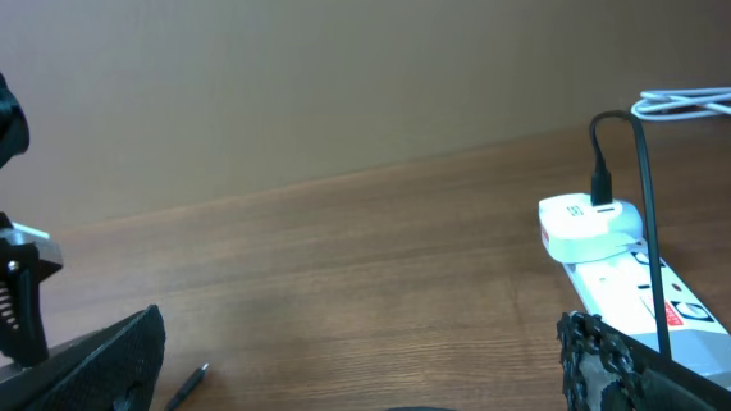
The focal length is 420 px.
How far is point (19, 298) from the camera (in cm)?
25.3
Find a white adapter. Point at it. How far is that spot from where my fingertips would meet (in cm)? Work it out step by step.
Where the fingertips would meet: pixel (363, 331), depth ≈ 9.5 cm
White adapter: pixel (589, 232), depth ≈ 31.2 cm
Forward = object depth - fingertip depth = 31.2 - 9.5 = 21.7 cm
Right of the fingertips ≈ 17.0 cm
Down from the fingertips ≈ 0.5 cm
Distance = √(forward² + right² + down²) = √(21.7² + 17.0² + 0.5²) = 27.6 cm
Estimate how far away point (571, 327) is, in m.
0.09
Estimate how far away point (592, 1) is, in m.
0.52
